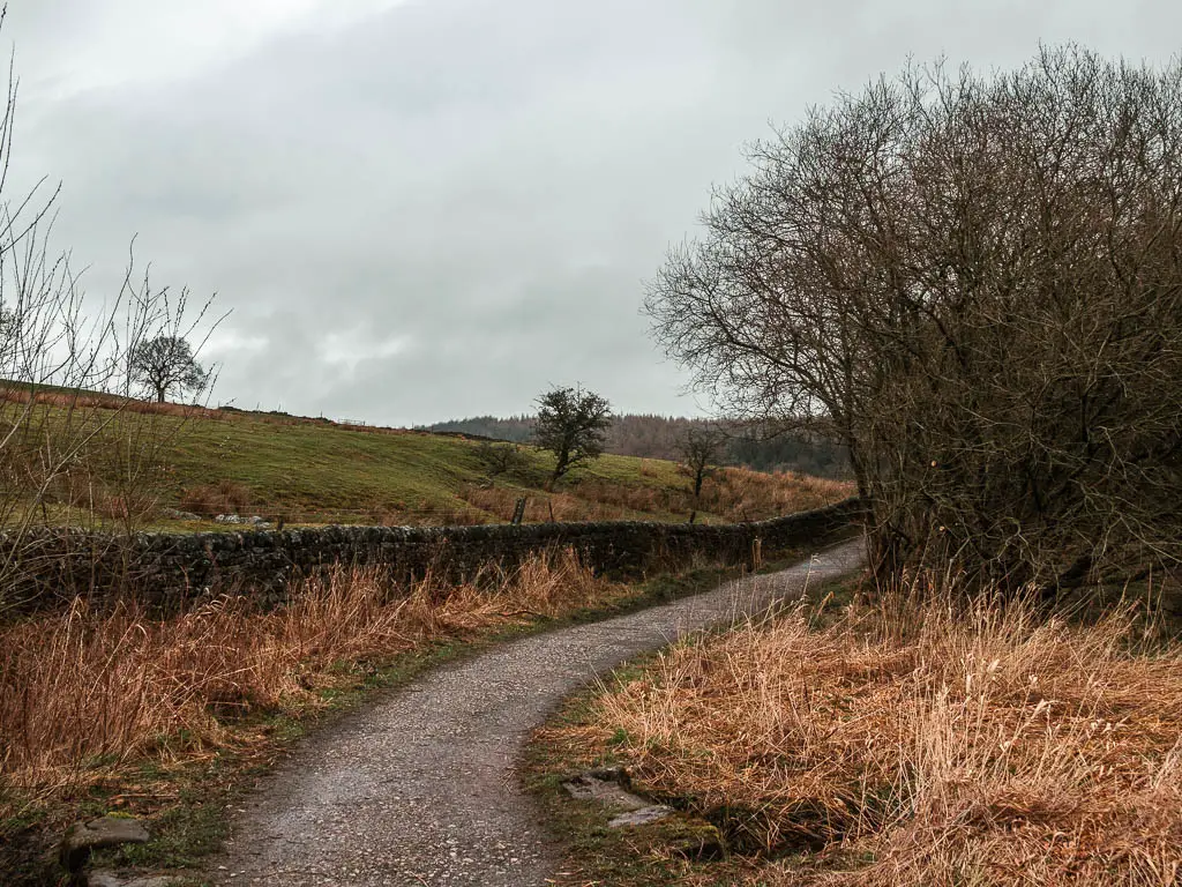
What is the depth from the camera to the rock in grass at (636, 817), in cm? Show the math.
Edge pixels: (609, 826), (670, 808)
Real size parallel to the image plane: about 36.1 cm
Size in pixels = sqrt((670 - 609)^2 + (826 - 808)^2) = 64 px
Focal length: about 900 px
Distance from the camera = focal length * real size / size in pixels = 900 * 36.1 / 64 = 507.7 cm
